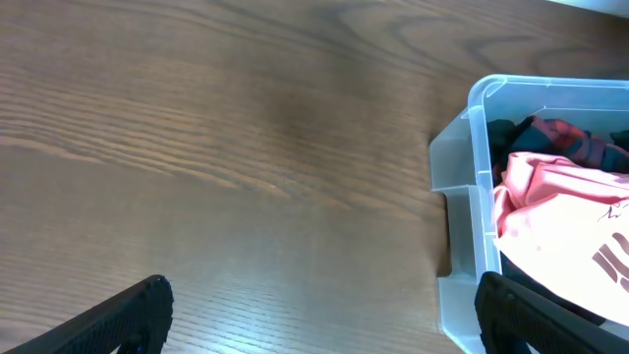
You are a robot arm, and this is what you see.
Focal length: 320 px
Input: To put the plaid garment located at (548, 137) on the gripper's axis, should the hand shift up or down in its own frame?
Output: down
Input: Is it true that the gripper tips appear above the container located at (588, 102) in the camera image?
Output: no
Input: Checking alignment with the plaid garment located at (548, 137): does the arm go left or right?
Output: right
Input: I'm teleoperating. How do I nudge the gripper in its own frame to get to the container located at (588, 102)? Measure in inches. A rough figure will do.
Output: 10 inches to the right, 0 inches up, 9 inches forward
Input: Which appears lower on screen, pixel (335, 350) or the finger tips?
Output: pixel (335, 350)
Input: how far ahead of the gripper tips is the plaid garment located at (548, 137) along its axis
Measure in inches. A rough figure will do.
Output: around 9 inches
